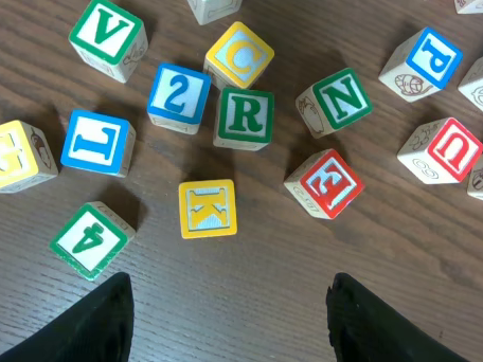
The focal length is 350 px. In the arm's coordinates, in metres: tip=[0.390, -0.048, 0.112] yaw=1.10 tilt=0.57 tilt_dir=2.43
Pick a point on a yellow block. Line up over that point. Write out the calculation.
Yellow block: at (208, 196)
Going straight down, the gripper lands at: (196, 244)
Gap right in the image ≈ 0.004 m
Gap up in the image ≈ 0.029 m
Image right, in the arm's axes = (cos(yaw), sin(yaw)) = (cos(1.10), sin(1.10)) = (0.454, 0.891)
Image up, in the arm's axes = (-sin(yaw), cos(yaw)) = (-0.891, 0.454)
Move = gap right * image right + gap up * image up = 0.004 * (0.454, 0.891) + 0.029 * (-0.891, 0.454) = (-0.024, 0.017) m
Target = tip + move = (0.390, -0.048) + (-0.024, 0.017) = (0.366, -0.031) m
Distance to move = sqrt((-0.024)^2 + 0.017^2) = 0.029 m
Lined up already (within 0.02 m)? 0.029 >= 0.02, so no
